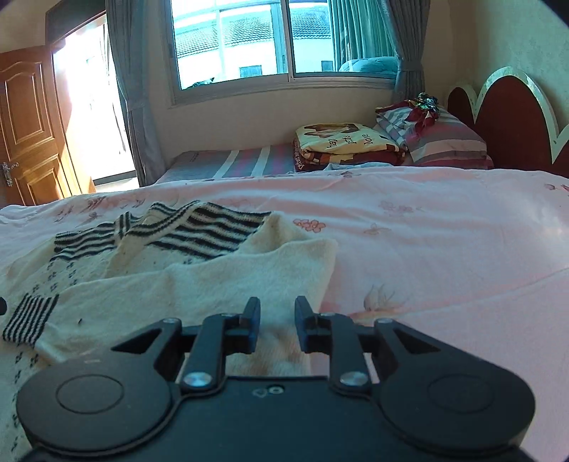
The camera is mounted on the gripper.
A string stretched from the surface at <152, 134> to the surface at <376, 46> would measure 8.5 ft.
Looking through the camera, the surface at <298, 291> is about 0.6 ft away.
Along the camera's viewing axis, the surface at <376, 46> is 7.4 ft out.
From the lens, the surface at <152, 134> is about 5.2 ft away.
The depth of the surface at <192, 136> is 5.6 ft.
